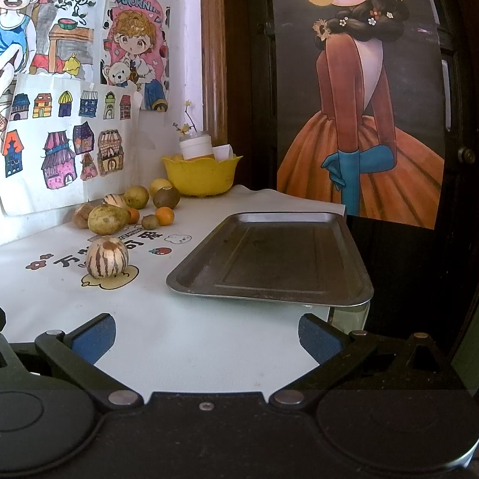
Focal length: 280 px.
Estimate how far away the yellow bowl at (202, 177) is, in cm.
70.8
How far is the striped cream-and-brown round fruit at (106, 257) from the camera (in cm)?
31.4
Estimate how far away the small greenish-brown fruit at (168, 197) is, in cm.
59.1
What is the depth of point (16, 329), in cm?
21.3
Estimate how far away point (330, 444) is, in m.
0.038
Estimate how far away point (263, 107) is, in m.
0.896
